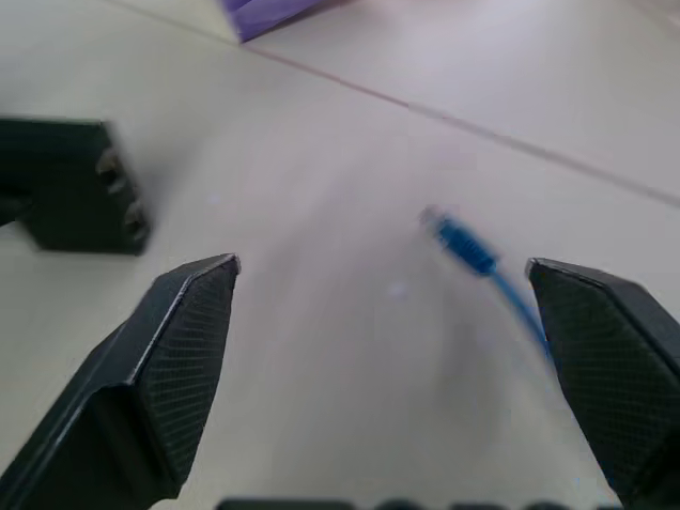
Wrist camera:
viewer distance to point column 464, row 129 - 19.9 cm
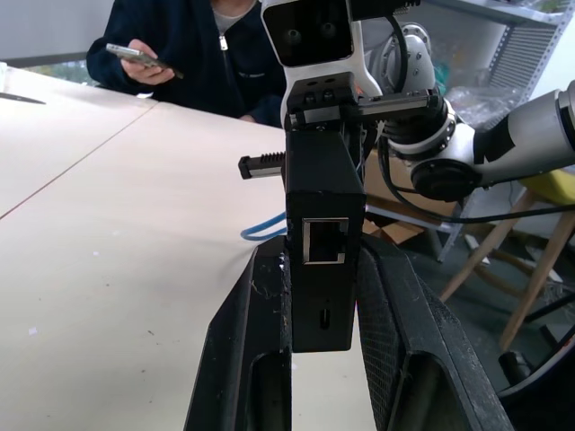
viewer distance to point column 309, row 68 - 18.3 cm
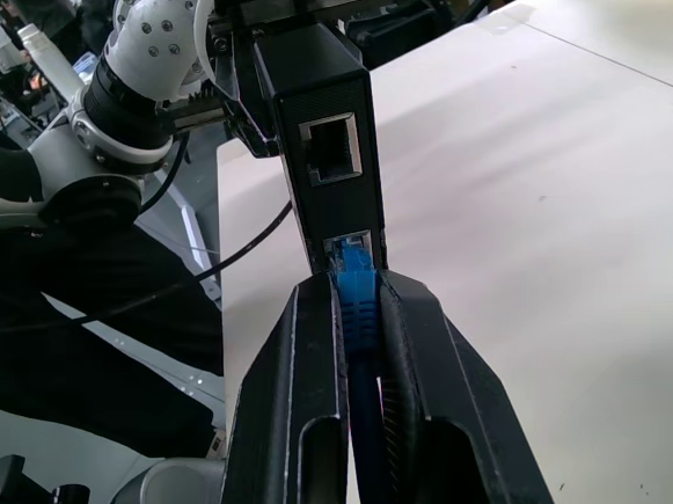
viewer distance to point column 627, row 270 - 24.8 cm
